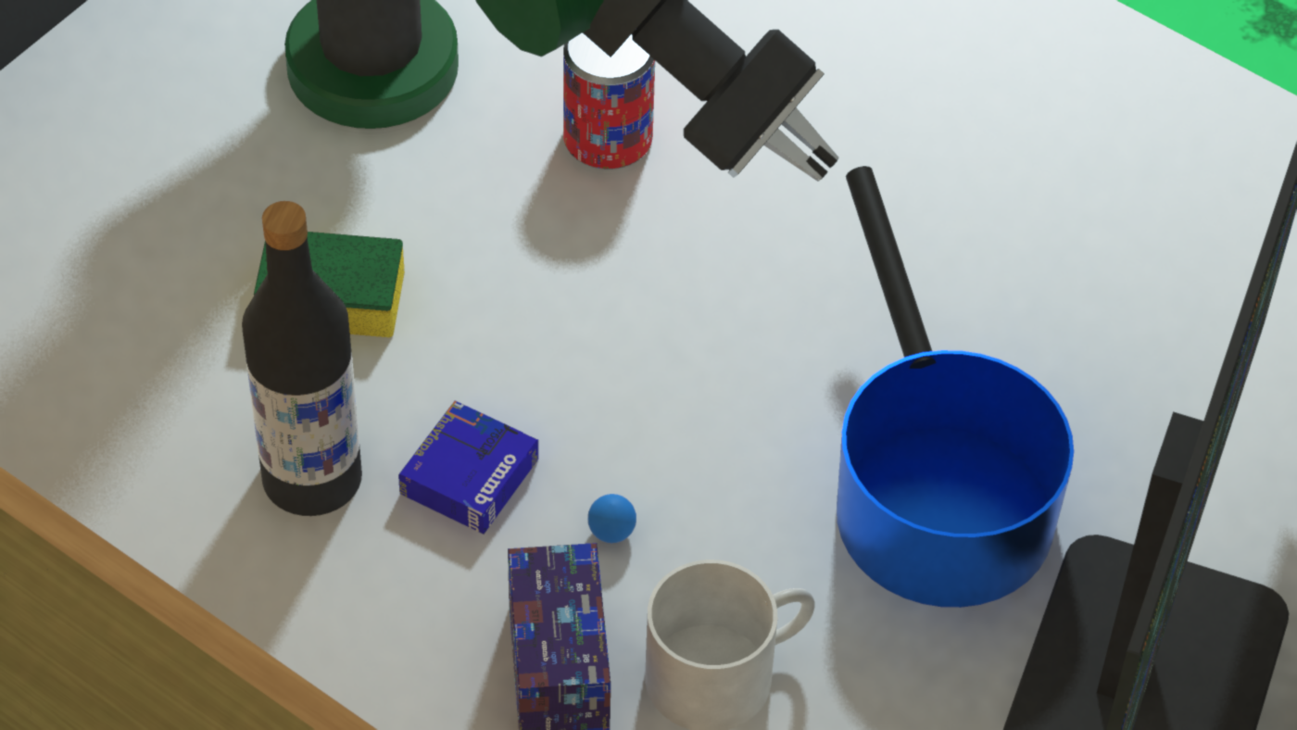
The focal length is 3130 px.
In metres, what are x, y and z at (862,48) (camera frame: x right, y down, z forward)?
(0.181, -0.269, 2.663)

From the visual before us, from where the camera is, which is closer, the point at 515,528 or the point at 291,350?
the point at 291,350

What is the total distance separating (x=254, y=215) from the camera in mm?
2535

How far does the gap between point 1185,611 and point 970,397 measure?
229mm

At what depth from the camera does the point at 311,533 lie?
2.345 meters

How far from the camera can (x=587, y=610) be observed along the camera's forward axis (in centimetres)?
221.5

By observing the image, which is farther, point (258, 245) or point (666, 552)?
point (258, 245)

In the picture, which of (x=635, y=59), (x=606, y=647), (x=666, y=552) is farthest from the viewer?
(x=635, y=59)

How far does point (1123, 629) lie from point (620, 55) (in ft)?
2.098

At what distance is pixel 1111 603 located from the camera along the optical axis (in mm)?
2309

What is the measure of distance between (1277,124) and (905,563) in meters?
0.588

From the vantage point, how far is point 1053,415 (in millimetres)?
2322

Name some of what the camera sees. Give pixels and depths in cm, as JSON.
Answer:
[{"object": "can", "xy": [607, 103], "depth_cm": 250.4}, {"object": "box", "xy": [559, 638], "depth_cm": 220.0}]

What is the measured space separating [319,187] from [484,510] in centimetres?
37.0

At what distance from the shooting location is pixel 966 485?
7.806 ft

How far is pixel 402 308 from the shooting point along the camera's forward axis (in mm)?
2478

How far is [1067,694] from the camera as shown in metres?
2.260

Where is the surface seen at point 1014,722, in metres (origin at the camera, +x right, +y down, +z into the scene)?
(0.263, 0.256, 2.245)
